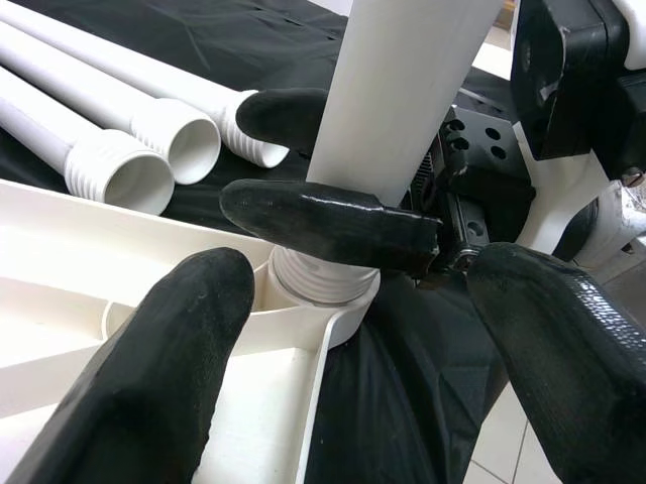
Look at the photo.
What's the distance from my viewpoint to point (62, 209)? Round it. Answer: About 19 centimetres.
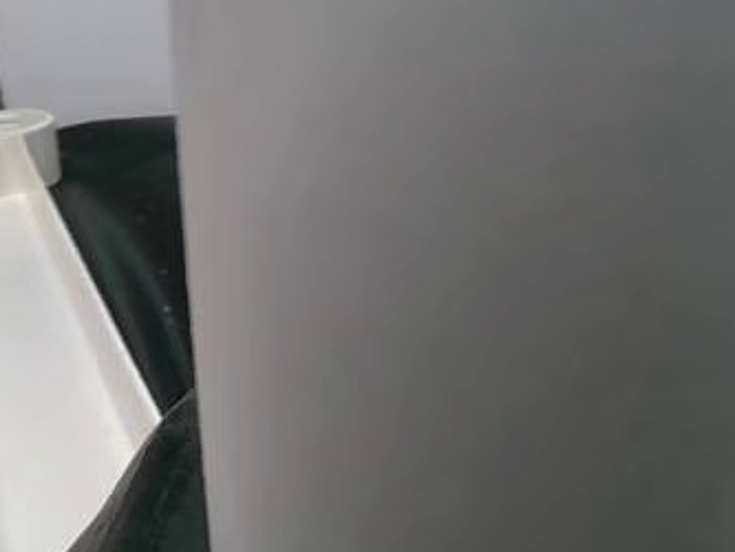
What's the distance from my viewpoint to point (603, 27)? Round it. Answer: About 5 centimetres.
